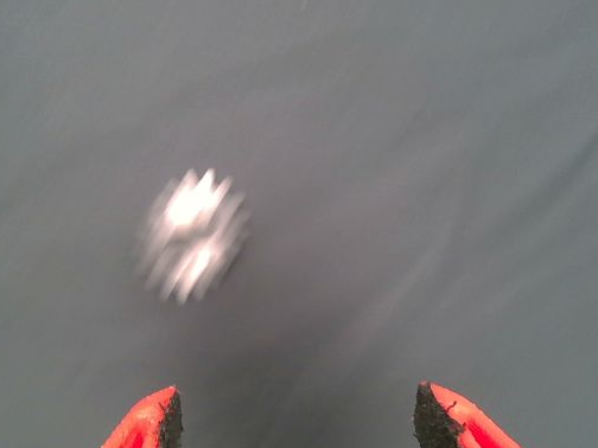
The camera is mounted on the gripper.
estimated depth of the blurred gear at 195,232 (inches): 8
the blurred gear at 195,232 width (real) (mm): 45
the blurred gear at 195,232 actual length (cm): 6
